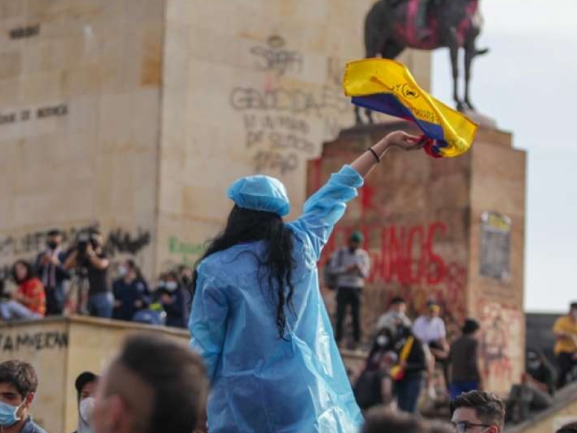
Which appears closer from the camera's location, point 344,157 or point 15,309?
point 15,309

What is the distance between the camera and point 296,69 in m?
27.8

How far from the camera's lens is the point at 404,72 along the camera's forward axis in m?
7.82

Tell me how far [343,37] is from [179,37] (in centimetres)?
347

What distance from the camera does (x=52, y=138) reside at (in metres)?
27.4

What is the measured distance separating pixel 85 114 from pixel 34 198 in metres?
1.61

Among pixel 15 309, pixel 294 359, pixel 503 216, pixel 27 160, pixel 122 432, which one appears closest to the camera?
pixel 122 432

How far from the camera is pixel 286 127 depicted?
27605mm

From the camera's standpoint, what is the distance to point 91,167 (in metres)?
26.5

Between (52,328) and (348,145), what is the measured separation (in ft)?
23.2

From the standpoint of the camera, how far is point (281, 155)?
1079 inches

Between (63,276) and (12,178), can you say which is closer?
(63,276)

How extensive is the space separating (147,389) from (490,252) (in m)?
18.9

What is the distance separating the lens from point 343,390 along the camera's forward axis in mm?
7359

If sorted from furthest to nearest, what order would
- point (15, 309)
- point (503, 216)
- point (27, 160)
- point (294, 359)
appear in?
point (27, 160) > point (503, 216) > point (15, 309) > point (294, 359)

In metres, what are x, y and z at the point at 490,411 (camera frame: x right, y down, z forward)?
(0.90, 0.87, 7.69)

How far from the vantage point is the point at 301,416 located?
7129 mm

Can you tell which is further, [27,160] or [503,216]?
[27,160]

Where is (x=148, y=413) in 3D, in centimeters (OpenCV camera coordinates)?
(-33, 47, 408)

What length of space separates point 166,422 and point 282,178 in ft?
76.3

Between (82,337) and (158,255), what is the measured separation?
681cm

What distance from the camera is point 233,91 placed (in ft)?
88.7

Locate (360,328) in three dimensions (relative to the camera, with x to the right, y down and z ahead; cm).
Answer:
(89, 139, 2146)
